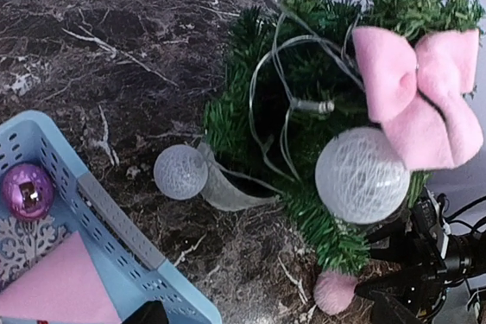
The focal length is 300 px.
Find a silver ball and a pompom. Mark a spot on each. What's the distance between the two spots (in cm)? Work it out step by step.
Silver ball: at (180, 169), depth ~ 24.4 cm
Pompom: at (334, 289), depth ~ 33.5 cm
Difference in the image plane ~ 21.8 cm
Depth difference = 33.5 - 24.4 = 9.1 cm
Distance = sqrt(difference in the image plane**2 + depth difference**2) = sqrt(21.8**2 + 9.1**2) = 23.6 cm
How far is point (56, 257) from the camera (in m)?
0.19
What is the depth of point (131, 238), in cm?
17.5
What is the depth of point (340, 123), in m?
0.15
